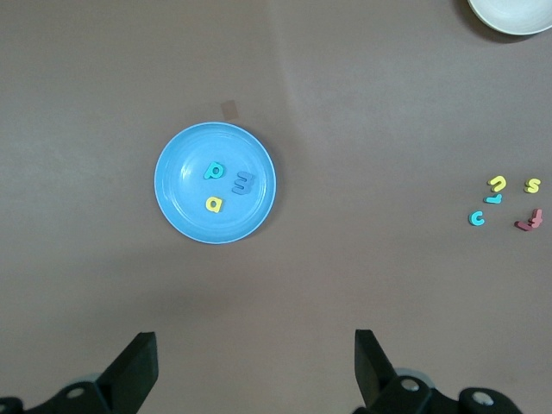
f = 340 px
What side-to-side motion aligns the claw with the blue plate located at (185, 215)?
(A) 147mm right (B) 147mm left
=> B
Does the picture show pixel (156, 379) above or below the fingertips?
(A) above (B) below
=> B
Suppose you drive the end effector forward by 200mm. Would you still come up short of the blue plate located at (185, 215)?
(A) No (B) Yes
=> B
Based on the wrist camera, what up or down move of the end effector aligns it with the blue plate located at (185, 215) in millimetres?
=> 19mm up
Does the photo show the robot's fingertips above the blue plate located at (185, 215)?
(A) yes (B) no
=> B
